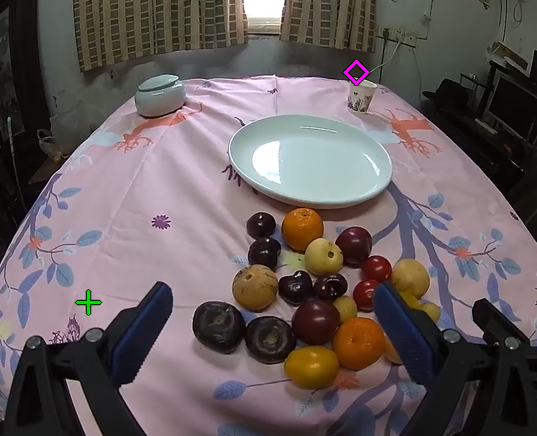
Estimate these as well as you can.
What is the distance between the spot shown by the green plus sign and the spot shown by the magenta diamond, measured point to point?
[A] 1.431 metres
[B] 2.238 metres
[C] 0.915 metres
[A] 1.431 metres

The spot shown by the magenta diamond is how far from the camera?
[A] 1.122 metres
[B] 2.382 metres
[A] 1.122 metres

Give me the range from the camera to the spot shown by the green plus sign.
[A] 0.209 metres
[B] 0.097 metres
[A] 0.209 metres

